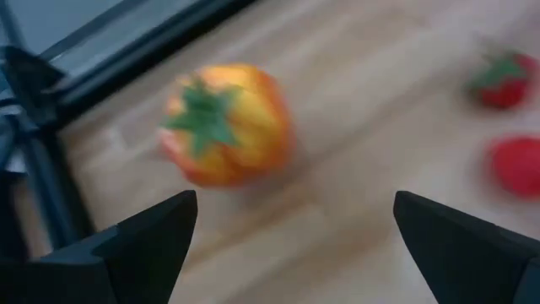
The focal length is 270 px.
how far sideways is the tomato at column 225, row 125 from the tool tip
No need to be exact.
Left by 34 mm
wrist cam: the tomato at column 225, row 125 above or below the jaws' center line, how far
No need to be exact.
Up by 22 mm
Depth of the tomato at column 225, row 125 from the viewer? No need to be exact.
141 mm
